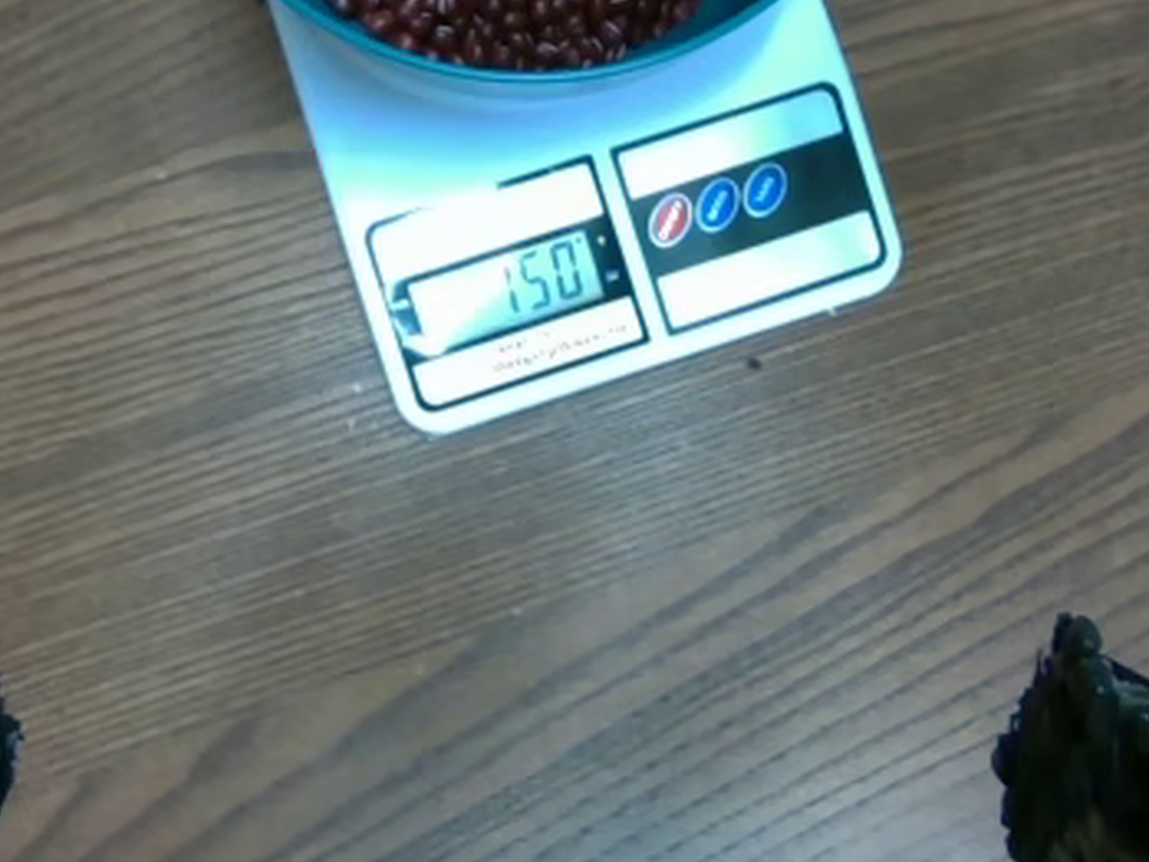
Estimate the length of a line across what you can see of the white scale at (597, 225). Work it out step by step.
Actual size ≈ 15.0 cm
Edge pixels: (340, 223), (843, 67)
Apparent size = √((843 - 340)² + (223 - 67)²) = 527 px
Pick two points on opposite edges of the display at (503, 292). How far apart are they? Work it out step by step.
Actual size ≈ 5.2 cm
Edge pixels: (420, 319), (595, 263)
Apparent size = √((595 - 420)² + (319 - 263)²) = 184 px
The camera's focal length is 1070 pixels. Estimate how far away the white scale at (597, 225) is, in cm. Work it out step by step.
Distance from the camera = focal length · actual size / apparent size = 1070 · 15.0 / 527 = 30.5 cm
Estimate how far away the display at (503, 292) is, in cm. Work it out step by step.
Distance from the camera = focal length · actual size / apparent size = 1070 · 5.2 / 184 = 30.2 cm
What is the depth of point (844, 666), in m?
0.311
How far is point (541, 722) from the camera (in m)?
0.308
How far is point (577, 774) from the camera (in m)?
0.307
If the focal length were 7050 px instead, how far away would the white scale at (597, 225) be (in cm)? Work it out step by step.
Distance from the camera = focal length · actual size / apparent size = 7050 · 15.0 / 527 = 200.7 cm
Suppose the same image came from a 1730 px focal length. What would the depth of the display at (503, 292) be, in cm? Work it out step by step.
Distance from the camera = focal length · actual size / apparent size = 1730 · 5.2 / 184 = 48.9 cm
